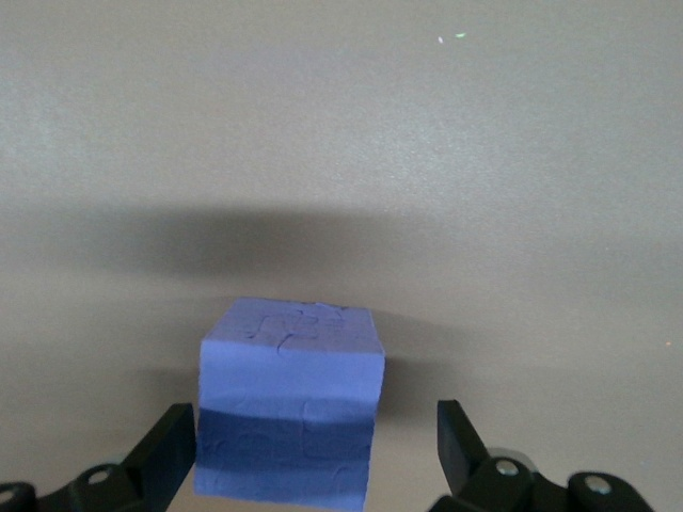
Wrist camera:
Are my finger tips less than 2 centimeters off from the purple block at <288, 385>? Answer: nope
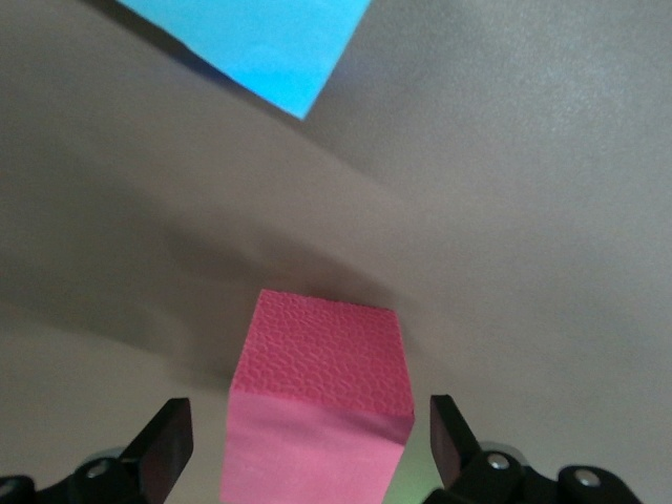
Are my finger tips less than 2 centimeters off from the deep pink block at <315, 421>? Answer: nope
